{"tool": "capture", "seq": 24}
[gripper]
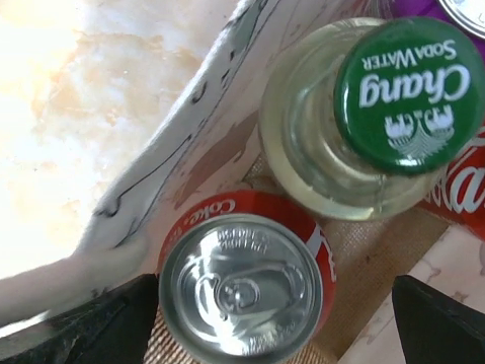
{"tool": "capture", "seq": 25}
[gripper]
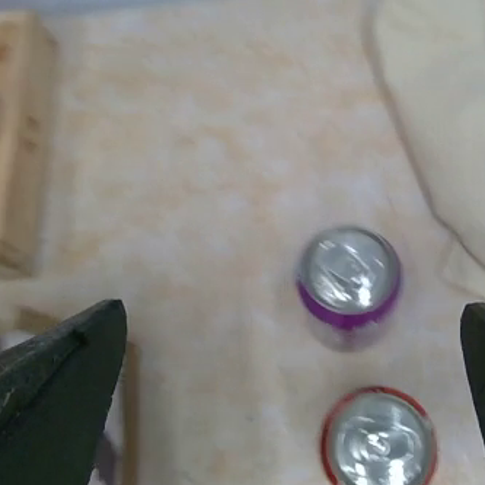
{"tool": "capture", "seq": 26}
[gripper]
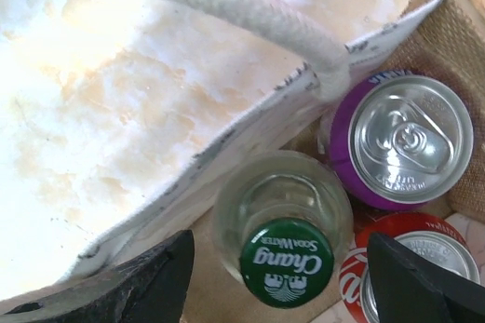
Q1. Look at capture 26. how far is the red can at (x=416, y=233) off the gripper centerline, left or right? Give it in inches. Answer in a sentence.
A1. It comes to 2.3 inches right.

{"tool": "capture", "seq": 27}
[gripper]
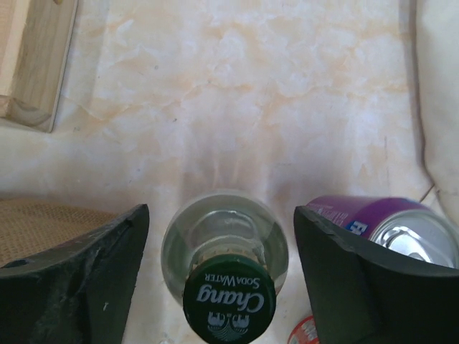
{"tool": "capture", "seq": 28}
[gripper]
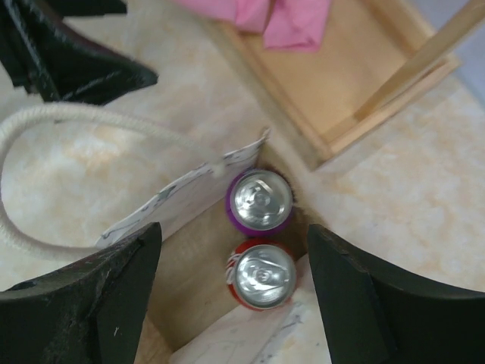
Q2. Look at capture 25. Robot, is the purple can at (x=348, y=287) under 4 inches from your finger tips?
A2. No

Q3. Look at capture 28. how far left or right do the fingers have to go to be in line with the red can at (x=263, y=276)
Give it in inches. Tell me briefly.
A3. Close to 0.9 inches right.

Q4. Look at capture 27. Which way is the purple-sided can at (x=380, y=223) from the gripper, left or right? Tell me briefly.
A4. Right, no doubt.

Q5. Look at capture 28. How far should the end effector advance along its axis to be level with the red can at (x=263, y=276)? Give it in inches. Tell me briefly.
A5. 0.9 inches or so.

